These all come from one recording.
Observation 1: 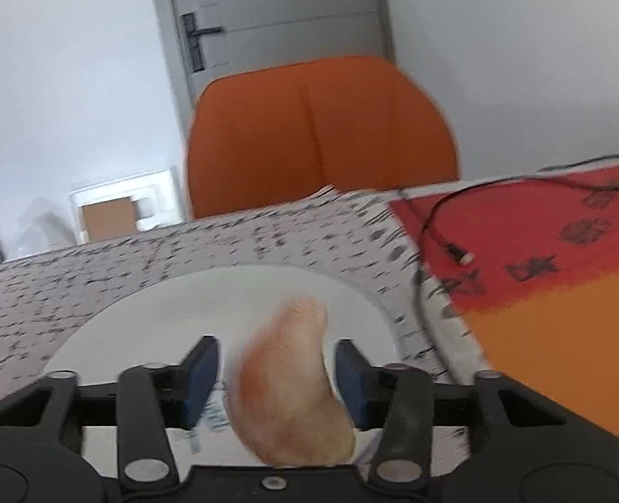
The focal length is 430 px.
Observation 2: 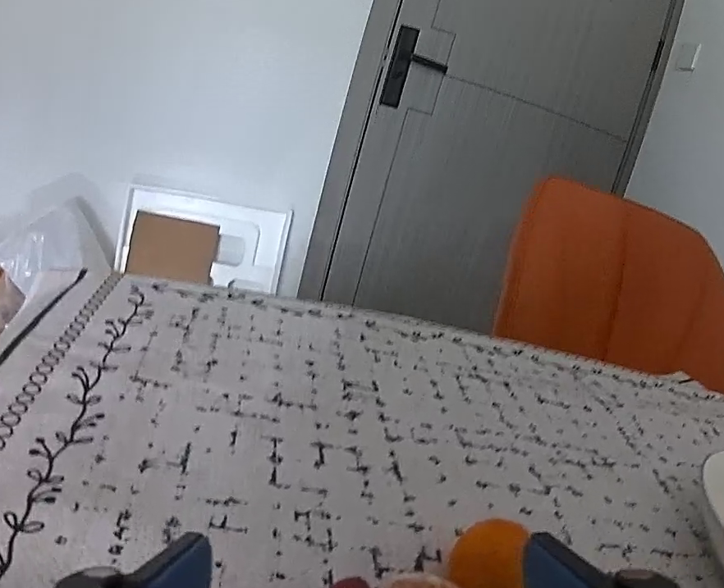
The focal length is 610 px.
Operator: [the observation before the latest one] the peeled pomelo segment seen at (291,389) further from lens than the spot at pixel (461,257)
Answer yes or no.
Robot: No.
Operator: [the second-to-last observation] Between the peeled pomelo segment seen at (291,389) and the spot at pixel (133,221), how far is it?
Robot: It comes to 1.712 m.
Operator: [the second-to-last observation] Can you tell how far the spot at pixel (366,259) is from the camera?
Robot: 0.366 m or so.
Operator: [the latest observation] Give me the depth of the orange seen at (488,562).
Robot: 0.230 m.
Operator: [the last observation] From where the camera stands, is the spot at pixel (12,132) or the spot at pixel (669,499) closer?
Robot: Pretty sure it's the spot at pixel (669,499).
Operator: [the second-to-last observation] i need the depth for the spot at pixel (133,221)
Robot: Its depth is about 1.661 m.
